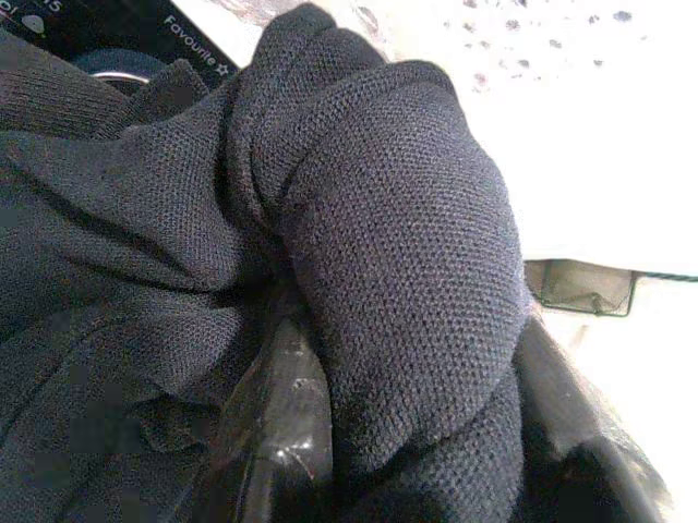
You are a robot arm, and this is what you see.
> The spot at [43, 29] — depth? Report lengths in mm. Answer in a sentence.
The z-distance from the camera to the spot at [43, 29] is 155 mm.
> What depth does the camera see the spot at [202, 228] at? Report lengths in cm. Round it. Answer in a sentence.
From where the picture was taken, the spot at [202, 228] is about 9 cm away.
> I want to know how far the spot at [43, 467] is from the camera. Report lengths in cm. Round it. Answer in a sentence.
The spot at [43, 467] is at a depth of 11 cm.
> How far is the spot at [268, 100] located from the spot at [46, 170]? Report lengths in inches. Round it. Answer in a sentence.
The actual distance between the spot at [268, 100] and the spot at [46, 170] is close to 2 in.
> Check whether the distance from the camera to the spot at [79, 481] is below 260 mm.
yep
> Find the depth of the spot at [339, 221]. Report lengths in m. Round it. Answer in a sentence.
The distance between the lens and the spot at [339, 221] is 0.06 m.
